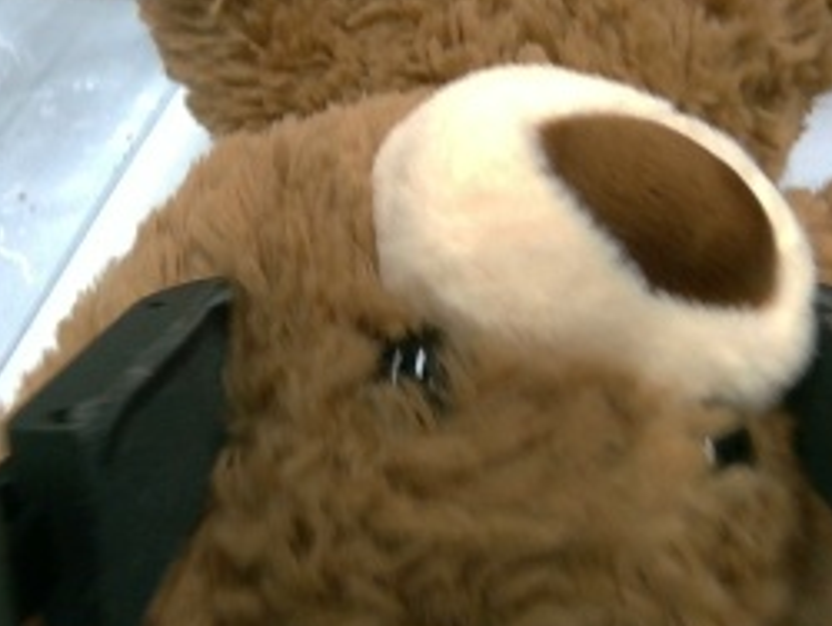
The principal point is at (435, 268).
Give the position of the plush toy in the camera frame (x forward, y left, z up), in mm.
90, 1, 0

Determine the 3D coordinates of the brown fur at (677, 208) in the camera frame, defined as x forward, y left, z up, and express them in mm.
92, -31, 8

